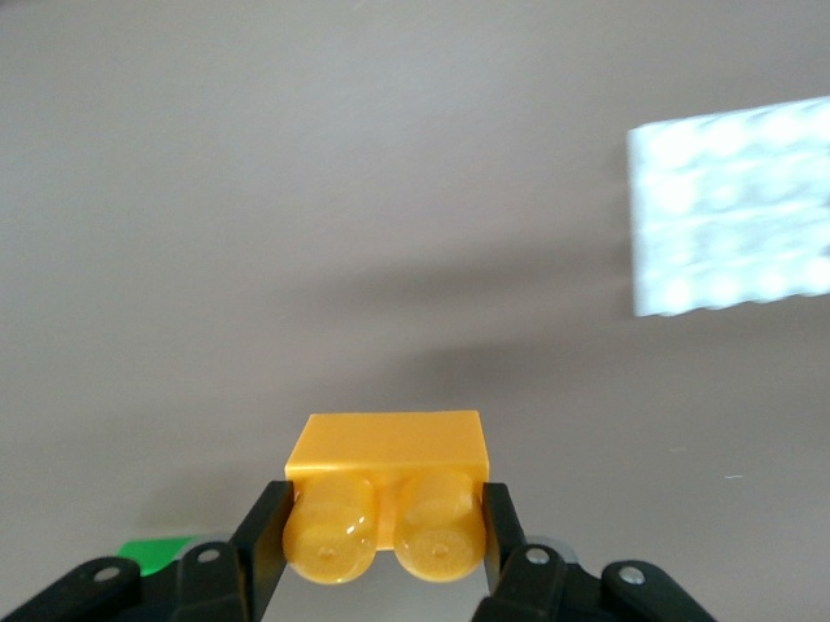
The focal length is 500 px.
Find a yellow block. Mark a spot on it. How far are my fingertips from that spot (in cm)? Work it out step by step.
Where the fingertips would meet: at (387, 506), depth: about 16.4 cm
Yellow block: at (384, 480), depth: about 15.1 cm
Forward = object depth - fingertip depth = 15.1 - 16.4 = -1.3 cm
Right of the fingertips: about 0.0 cm
Down from the fingertips: about -1.3 cm
Total distance = sqrt(forward^2 + right^2 + down^2) = sqrt((-1.3)^2 + 0.0^2 + (-1.3)^2) = 1.8 cm
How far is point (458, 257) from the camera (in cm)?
34.4
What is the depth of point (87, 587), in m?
0.099
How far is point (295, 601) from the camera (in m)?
0.433
